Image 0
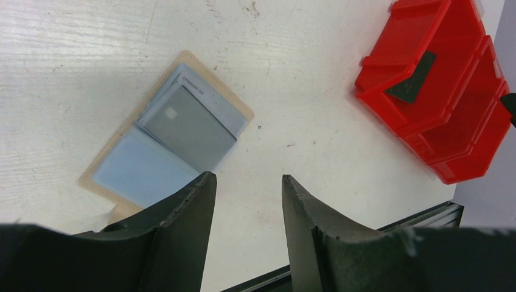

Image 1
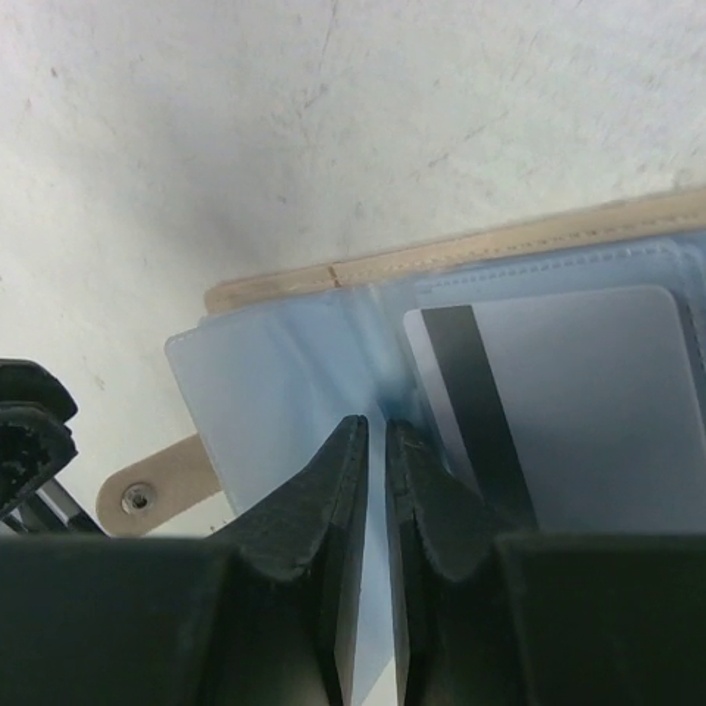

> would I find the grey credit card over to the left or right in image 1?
Right.
